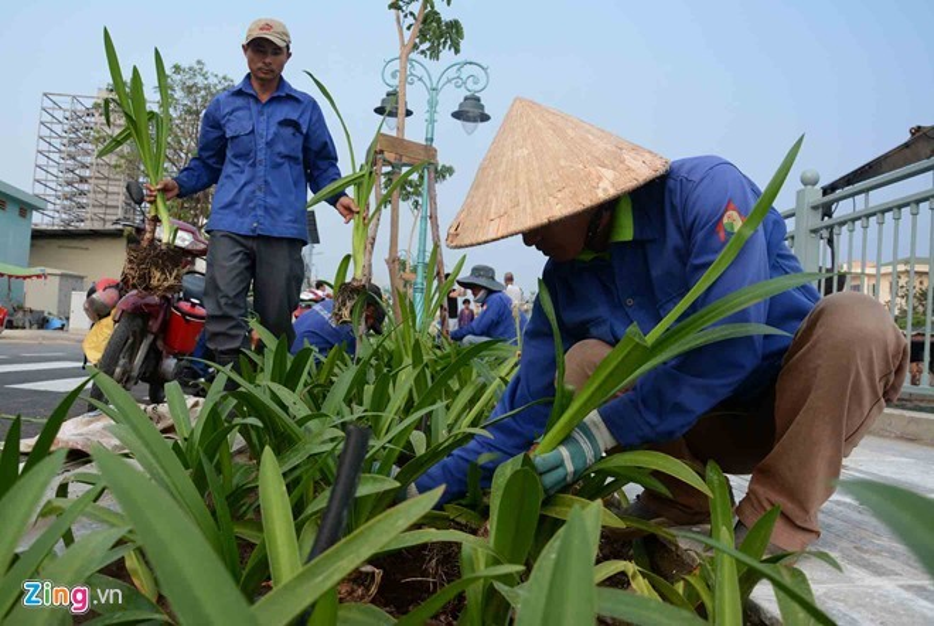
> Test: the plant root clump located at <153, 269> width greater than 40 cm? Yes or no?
No
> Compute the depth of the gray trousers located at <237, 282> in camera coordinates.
334.9 cm
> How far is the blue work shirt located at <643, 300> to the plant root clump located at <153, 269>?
188.3 cm
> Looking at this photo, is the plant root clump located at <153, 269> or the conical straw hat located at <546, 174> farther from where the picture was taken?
The plant root clump
